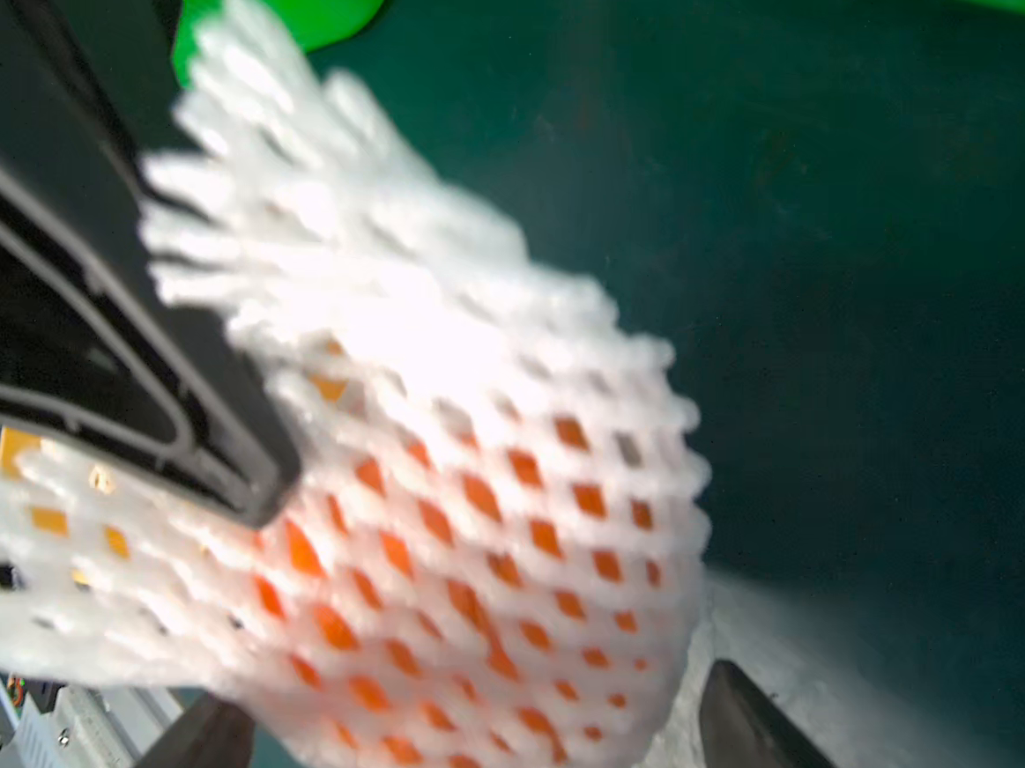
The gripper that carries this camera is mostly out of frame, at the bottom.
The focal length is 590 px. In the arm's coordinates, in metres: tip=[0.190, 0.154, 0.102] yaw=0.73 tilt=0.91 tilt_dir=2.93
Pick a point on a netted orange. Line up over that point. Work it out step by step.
Netted orange: pixel (441, 589)
Going straight down, the gripper lands at: (466, 710)
Gap right in the image: about 0.005 m (as if seen from straight overhead; perspective puts the point's pixel left of the landing spot)
Gap up in the image: about 0.019 m
Image right, in the arm's axes = (cos(yaw), sin(yaw)) = (cos(0.73), sin(0.73)) = (0.745, 0.667)
Image up, in the arm's axes = (-sin(yaw), cos(yaw)) = (-0.667, 0.745)
Move = gap right * image right + gap up * image up = 0.005 * (0.745, 0.667) + 0.019 * (-0.667, 0.745) = (-0.009, 0.017) m
New position = tip + move = (0.190, 0.154) + (-0.009, 0.017) = (0.181, 0.171) m
Distance to move = sqrt((-0.009)^2 + 0.017^2) = 0.019 m
Lined up before the move (within 0.02 m)? 0.019 < 0.02, so yes
